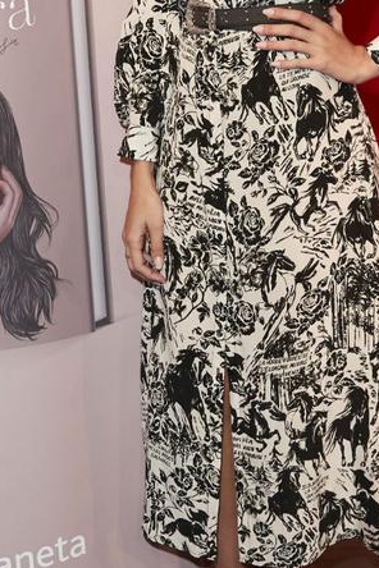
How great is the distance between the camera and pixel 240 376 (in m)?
2.13

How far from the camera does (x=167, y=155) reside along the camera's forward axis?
212 centimetres

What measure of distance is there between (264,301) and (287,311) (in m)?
0.04

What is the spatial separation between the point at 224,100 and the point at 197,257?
0.91 feet

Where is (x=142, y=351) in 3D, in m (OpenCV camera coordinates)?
(-0.09, 0.12, 2.28)

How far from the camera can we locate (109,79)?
2182mm

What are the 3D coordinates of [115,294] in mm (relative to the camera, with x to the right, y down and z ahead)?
(-136, 20, 2301)

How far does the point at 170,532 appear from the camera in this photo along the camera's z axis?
91.2 inches

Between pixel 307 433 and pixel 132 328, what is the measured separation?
0.40 m

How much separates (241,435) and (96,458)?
336 millimetres

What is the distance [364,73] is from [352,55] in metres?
0.03

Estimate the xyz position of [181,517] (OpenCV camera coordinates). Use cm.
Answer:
(-2, 42, 230)

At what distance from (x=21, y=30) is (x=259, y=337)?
2.13 feet

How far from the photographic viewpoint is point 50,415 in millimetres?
2275

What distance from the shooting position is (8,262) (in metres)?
2.14

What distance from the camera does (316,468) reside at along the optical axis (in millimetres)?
2157

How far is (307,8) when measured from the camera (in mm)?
1985

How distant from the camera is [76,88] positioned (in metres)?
2.14
